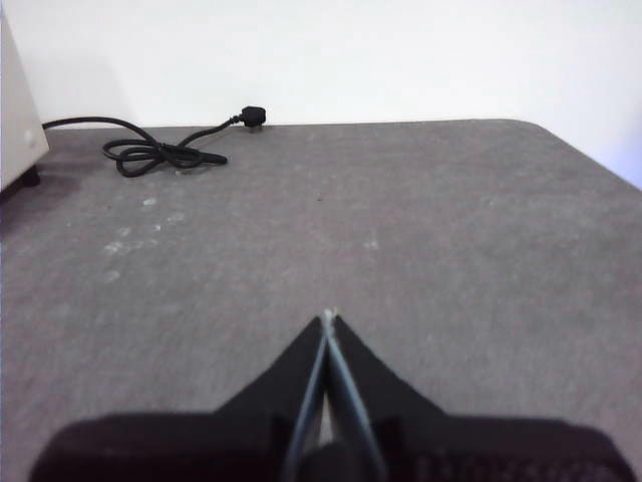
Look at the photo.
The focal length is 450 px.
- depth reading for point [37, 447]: 24.2 cm
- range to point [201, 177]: 56.2 cm
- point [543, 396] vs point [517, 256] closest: Point [543, 396]
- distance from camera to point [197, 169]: 58.2 cm
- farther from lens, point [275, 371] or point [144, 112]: Point [144, 112]
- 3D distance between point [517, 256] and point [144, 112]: 59.7 cm
